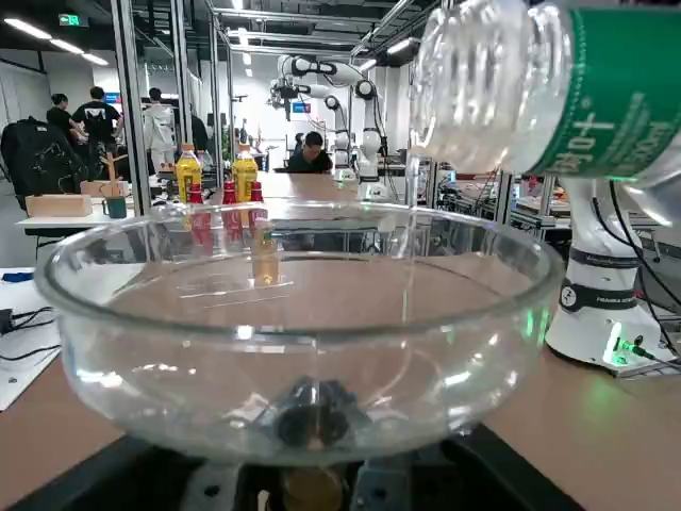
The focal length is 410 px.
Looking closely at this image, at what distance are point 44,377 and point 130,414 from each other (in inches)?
30.41

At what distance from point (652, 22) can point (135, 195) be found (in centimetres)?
123.0

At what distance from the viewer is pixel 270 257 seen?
217 millimetres

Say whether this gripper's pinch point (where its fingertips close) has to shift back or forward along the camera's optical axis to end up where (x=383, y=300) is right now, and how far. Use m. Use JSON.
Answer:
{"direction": "forward", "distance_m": 0.049}

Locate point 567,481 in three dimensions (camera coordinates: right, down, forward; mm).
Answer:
(277, 271, 502)

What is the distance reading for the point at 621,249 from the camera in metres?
0.708

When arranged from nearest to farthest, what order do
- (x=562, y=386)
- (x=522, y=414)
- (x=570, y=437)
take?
1. (x=570, y=437)
2. (x=522, y=414)
3. (x=562, y=386)

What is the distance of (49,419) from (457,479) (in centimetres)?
69.4

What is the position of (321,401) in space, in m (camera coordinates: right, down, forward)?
(-0.004, 0.028, 0.082)

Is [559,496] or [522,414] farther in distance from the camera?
[522,414]

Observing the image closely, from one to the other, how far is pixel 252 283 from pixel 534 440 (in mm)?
534

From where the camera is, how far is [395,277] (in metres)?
0.207

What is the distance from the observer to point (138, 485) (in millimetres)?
88

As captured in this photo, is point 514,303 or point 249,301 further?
point 249,301

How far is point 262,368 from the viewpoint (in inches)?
3.19

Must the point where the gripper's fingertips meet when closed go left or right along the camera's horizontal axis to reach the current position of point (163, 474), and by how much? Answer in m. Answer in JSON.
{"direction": "left", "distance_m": 0.032}

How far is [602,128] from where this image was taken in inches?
7.78

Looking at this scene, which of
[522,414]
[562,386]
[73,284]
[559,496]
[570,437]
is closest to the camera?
[559,496]

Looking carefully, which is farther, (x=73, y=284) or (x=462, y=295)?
(x=462, y=295)

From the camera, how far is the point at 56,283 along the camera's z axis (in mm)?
99

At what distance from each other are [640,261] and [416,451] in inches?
31.61

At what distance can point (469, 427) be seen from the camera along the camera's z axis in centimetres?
9.6

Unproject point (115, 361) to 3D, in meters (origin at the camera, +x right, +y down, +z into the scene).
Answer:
(-0.047, 0.021, 0.085)

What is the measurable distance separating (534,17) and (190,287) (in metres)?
0.209

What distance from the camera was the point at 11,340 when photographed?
80.3cm

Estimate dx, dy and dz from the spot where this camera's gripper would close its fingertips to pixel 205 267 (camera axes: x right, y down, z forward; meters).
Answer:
(-0.057, -0.048, 0.041)

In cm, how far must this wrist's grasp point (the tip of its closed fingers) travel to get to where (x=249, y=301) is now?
6.7
